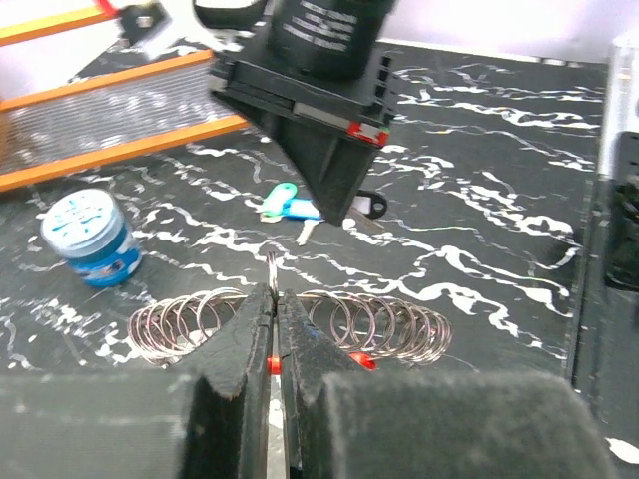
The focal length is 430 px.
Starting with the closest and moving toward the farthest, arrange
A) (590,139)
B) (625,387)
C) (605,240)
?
(625,387) → (605,240) → (590,139)

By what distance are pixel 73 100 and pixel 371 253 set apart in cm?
46.5

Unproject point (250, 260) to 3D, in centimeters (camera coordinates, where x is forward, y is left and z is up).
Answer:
(40.5, 6.6, -2.0)

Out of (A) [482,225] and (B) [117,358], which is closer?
(B) [117,358]

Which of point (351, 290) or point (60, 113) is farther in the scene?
point (60, 113)

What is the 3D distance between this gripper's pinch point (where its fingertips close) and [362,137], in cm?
10.8

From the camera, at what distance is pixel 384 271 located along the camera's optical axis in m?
0.39

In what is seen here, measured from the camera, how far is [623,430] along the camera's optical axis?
0.31 meters

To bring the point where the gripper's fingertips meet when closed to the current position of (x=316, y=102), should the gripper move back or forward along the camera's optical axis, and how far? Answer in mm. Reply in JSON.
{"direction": "forward", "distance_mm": 63}

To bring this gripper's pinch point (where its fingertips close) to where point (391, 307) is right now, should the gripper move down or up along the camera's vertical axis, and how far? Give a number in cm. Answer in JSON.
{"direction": "down", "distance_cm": 3.8}

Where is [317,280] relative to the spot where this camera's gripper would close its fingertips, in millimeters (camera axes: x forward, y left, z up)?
(240, -13, -18)

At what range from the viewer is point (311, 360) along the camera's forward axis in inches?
3.24

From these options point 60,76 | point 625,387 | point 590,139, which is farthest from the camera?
point 60,76

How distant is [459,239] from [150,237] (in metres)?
0.30

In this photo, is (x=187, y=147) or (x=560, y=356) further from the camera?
(x=187, y=147)

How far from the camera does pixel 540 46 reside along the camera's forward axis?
0.60 metres

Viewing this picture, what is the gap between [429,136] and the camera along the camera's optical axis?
1.636ft

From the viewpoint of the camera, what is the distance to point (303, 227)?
0.43 m

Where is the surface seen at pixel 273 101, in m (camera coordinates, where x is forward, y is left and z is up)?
(0.225, 0.025, 0.072)

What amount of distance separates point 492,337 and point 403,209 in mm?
147

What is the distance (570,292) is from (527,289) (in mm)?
33

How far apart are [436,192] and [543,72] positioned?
0.26 meters

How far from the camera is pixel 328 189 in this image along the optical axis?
0.27 meters

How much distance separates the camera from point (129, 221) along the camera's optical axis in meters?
0.44

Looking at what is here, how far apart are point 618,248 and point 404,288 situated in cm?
18.5

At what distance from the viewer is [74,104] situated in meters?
0.56

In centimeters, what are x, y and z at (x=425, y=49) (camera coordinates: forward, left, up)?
(60.9, -14.5, 26.2)
